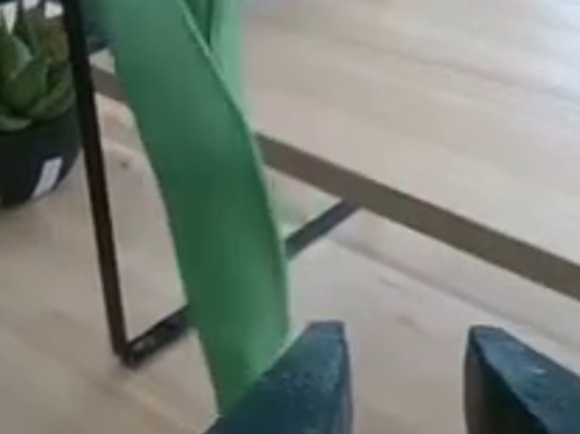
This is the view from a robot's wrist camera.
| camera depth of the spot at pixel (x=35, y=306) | 18.2 inches |
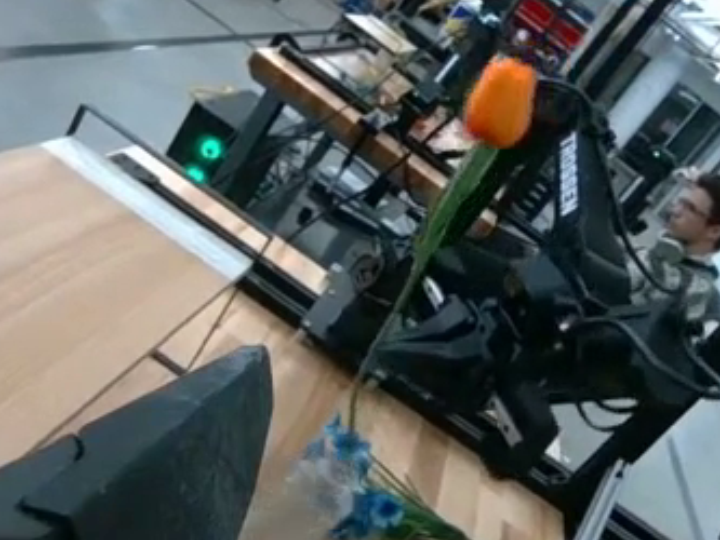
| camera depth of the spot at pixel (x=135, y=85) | 135.8 inches |
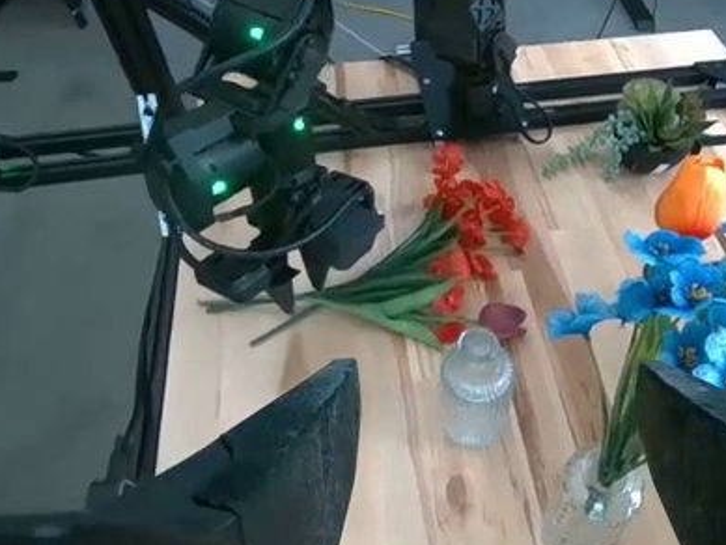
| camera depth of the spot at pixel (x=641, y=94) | 25.3 inches |
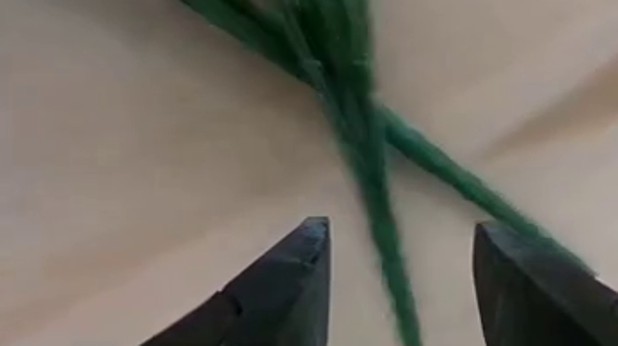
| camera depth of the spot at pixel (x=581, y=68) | 4.6 inches |
